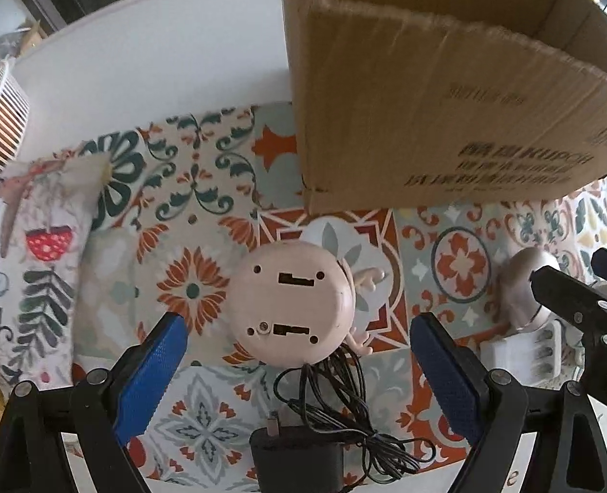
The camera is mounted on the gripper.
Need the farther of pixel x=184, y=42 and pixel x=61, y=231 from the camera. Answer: Probably pixel x=184, y=42.
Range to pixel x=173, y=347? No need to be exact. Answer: Maybe 10 cm.
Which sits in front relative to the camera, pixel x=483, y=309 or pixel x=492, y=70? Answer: pixel x=492, y=70
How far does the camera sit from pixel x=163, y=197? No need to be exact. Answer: The camera is 20 cm from pixel x=163, y=197.
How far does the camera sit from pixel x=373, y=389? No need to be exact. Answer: Estimated at 17 cm.
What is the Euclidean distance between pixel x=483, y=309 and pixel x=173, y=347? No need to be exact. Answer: Close to 19 cm.
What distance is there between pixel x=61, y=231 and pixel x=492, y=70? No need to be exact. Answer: Close to 25 cm.
